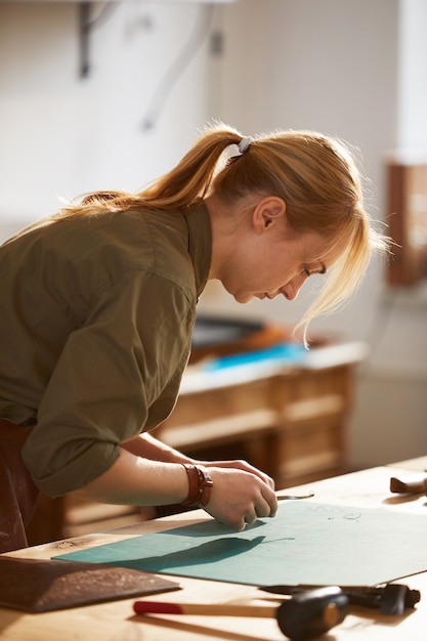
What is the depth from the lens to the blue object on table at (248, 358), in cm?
545.3
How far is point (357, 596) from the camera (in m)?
2.201
